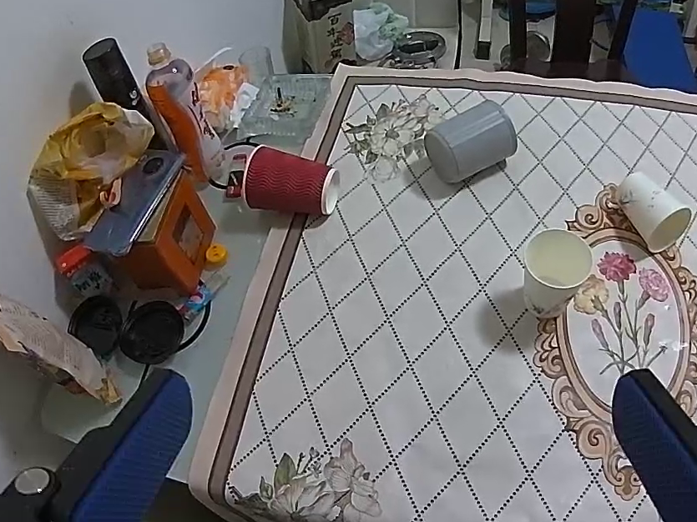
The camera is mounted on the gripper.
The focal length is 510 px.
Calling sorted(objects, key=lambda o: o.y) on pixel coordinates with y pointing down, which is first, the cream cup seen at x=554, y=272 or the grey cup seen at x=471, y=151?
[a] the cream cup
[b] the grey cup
[b]
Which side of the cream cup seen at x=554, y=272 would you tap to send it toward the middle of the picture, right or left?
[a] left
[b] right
[b]
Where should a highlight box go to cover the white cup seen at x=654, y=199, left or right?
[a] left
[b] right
[b]
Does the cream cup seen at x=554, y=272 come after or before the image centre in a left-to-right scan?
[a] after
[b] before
[a]
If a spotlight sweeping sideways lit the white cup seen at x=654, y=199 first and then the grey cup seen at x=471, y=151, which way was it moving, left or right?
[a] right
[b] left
[b]
